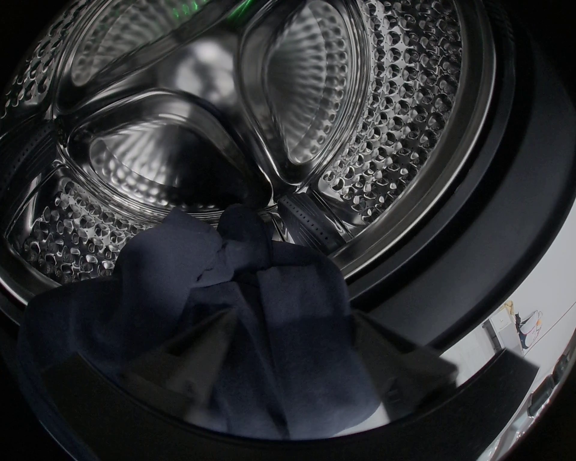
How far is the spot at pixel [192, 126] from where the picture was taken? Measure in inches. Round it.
6 inches
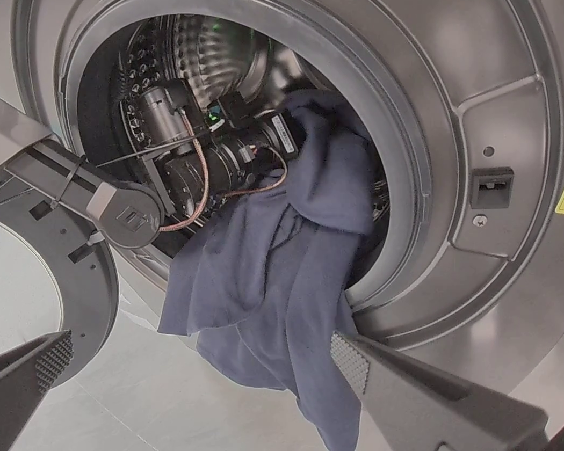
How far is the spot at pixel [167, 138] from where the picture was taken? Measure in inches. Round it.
8 inches
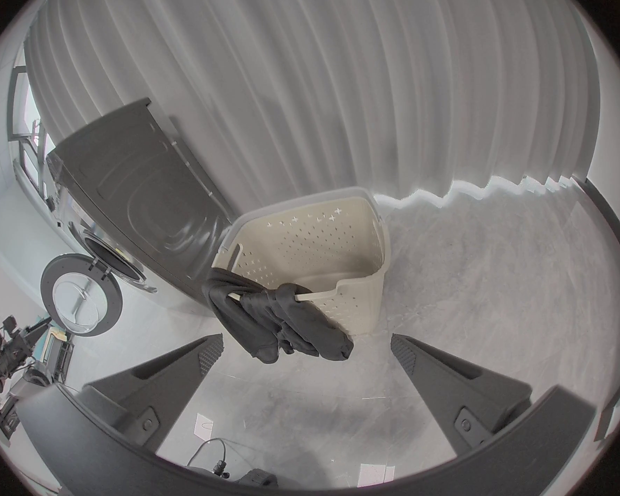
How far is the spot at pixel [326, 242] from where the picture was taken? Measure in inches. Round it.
22 inches
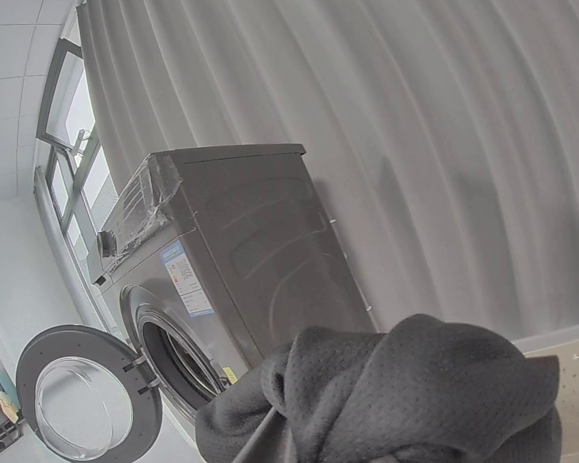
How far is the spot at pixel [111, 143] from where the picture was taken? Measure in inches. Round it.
54 inches
